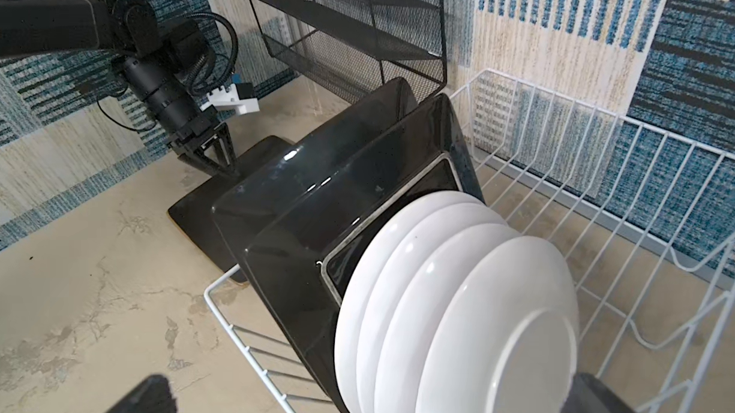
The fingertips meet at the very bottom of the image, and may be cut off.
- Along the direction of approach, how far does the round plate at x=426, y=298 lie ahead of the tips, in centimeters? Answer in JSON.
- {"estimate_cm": 14.2}
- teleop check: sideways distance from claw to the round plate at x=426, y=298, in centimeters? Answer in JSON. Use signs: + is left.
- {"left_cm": -4.0}
